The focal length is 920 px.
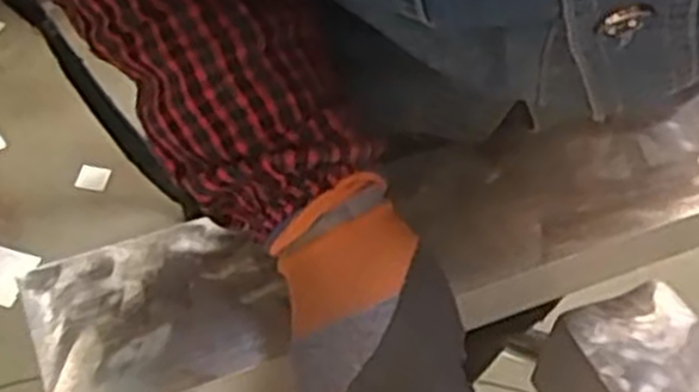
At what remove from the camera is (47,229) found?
1466 mm

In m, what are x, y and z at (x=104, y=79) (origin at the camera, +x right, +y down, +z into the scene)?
(-0.394, -0.187, 1.480)

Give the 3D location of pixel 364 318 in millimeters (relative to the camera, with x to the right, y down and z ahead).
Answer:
(6, 50, 374)

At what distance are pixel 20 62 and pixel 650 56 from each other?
5.166 ft

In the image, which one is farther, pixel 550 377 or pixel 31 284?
pixel 550 377

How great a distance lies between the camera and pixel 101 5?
1.330 feet

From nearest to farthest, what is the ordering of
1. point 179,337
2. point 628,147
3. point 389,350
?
point 389,350
point 179,337
point 628,147

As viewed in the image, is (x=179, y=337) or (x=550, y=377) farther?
(x=550, y=377)

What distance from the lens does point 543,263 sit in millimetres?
502

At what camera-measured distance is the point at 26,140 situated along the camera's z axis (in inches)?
61.49

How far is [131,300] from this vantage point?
1.530ft

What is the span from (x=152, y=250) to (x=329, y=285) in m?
0.139

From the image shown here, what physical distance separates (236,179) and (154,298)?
114mm

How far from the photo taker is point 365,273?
1.260 feet

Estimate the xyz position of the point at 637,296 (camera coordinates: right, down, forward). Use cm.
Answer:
(22.8, 8.0, 73.5)

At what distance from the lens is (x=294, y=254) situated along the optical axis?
40.1cm

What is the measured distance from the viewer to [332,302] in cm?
38.5

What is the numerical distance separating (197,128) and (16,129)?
4.272ft

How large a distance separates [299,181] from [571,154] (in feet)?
0.731

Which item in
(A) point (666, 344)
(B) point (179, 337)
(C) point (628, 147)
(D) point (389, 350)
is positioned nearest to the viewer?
(D) point (389, 350)

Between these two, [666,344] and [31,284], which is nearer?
[31,284]

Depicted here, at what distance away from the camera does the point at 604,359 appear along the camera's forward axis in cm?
68.9
